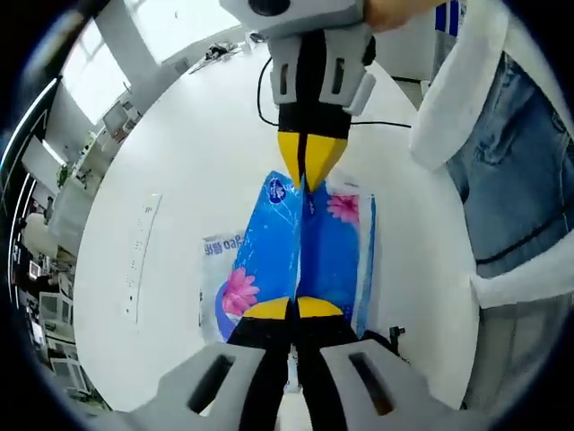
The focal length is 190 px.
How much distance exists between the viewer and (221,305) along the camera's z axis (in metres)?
0.204

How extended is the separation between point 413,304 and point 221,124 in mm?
511

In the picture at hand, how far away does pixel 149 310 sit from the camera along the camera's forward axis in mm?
227

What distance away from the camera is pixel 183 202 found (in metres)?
0.311

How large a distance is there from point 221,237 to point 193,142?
303 mm

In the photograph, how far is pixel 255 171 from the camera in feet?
1.002

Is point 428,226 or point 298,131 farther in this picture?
point 428,226

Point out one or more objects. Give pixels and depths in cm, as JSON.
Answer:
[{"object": "blue tissue pack", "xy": [314, 242], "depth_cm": 14.0}, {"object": "white round table", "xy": [206, 153], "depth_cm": 36.0}]

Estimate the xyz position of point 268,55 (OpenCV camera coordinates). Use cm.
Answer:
(-11.4, -72.4, 63.9)

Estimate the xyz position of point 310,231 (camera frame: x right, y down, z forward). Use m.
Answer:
(0.013, 0.014, 0.144)

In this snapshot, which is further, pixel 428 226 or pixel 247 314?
pixel 428 226

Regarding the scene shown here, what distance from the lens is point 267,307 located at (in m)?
0.090

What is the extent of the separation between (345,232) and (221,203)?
214 mm

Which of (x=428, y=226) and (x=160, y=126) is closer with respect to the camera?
(x=428, y=226)

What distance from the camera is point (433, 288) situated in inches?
6.85

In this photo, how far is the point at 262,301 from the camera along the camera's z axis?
118mm

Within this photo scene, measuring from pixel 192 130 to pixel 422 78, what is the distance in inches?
103.28

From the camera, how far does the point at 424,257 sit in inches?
7.65
